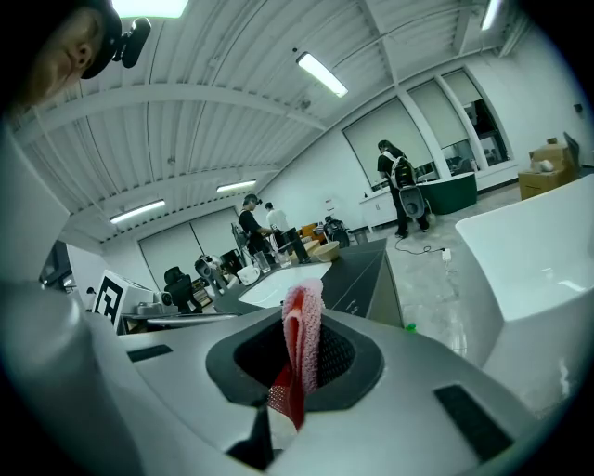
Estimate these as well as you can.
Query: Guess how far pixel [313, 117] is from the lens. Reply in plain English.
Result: The camera sees pixel [313, 117] at a depth of 2532 mm.
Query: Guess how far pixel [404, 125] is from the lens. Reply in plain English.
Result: The camera sees pixel [404, 125] at a depth of 2124 mm.
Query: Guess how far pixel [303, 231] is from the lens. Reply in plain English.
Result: The camera sees pixel [303, 231] at a depth of 4500 mm.
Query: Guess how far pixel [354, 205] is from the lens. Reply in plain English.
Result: The camera sees pixel [354, 205] at a depth of 3527 mm.
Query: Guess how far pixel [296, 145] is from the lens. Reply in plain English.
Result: The camera sees pixel [296, 145] at a depth of 3538 mm.
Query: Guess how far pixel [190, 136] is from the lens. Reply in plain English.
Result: The camera sees pixel [190, 136] at a depth of 1588 mm.
